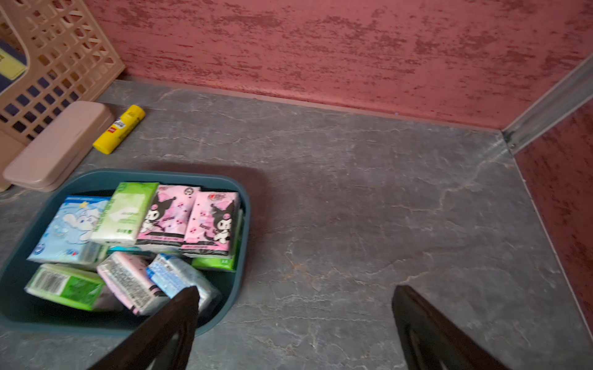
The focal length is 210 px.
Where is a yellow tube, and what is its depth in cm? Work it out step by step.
Location: (108, 141)
Opposite edges: (99, 150), (141, 108)
Size in the image = √((141 - 99)² + (150 - 108)²) = 59 px
Physical size ≈ 9.9 cm
Distance from the camera = focal length × physical size / size in the image = 210 × 9.9 / 59 = 35.2 cm
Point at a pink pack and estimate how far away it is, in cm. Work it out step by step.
Location: (208, 233)
Opposite edges: (189, 220), (233, 227)
Size in the image = √((233 - 189)² + (227 - 220)²) = 45 px
Physical size ≈ 5.4 cm
Distance from the camera = focal length × physical size / size in the image = 210 × 5.4 / 45 = 25.2 cm
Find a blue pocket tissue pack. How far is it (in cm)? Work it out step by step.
Location: (65, 245)
Opposite edges: (62, 263), (74, 196)
Size in the image = √((74 - 62)² + (263 - 196)²) = 68 px
Physical size ≈ 7.5 cm
Distance from the camera = focal length × physical size / size in the image = 210 × 7.5 / 68 = 23.2 cm
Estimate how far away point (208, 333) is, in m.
0.242
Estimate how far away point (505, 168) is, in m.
0.364
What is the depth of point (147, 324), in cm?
7.1
